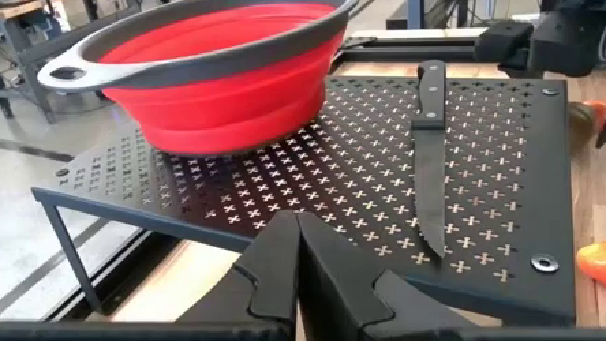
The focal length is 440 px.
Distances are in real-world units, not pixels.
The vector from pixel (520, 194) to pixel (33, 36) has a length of 386 cm.
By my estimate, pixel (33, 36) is 321 cm from the camera.
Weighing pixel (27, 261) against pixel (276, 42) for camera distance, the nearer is pixel (276, 42).
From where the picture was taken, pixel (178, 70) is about 22 cm away.
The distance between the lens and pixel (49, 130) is 301 cm.
